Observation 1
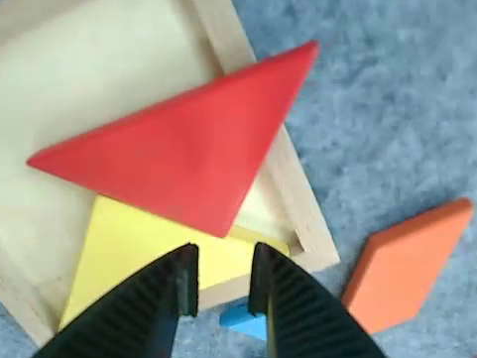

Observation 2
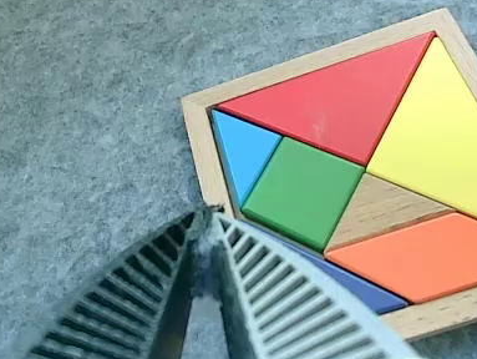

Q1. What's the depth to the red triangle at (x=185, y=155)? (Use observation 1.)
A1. 13.5cm

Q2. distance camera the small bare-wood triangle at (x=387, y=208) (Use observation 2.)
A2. 20.2cm

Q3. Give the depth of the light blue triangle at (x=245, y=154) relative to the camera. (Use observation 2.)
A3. 22.5cm

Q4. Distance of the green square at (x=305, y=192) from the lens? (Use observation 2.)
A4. 21.1cm

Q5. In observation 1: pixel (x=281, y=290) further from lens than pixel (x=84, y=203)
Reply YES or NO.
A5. NO

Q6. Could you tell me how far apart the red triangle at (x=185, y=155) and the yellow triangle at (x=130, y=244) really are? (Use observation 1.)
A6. 4.1cm

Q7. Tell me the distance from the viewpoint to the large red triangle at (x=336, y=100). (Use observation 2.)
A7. 22.5cm

